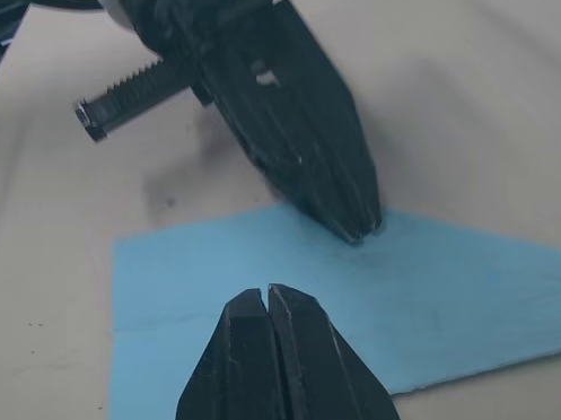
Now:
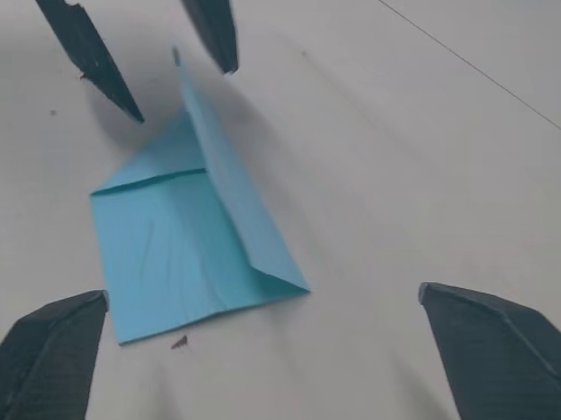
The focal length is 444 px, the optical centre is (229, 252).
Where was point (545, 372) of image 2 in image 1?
on the gripper
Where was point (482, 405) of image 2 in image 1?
on the gripper
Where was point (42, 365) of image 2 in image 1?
on the gripper
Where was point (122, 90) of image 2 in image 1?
moved
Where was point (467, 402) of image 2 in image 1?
on the gripper
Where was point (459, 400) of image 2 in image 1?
on the gripper
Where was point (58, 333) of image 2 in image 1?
on the gripper
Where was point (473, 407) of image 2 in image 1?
on the gripper
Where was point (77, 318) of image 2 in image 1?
on the gripper
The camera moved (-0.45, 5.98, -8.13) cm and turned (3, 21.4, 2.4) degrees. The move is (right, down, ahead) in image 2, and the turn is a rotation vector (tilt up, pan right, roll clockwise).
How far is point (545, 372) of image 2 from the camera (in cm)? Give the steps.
In image 1: it moves with the camera, so can't triangulate
Depth by eye ≈ 6.3 cm
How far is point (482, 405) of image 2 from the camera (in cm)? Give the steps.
In image 1: it moves with the camera, so can't triangulate
Depth by eye ≈ 7.8 cm
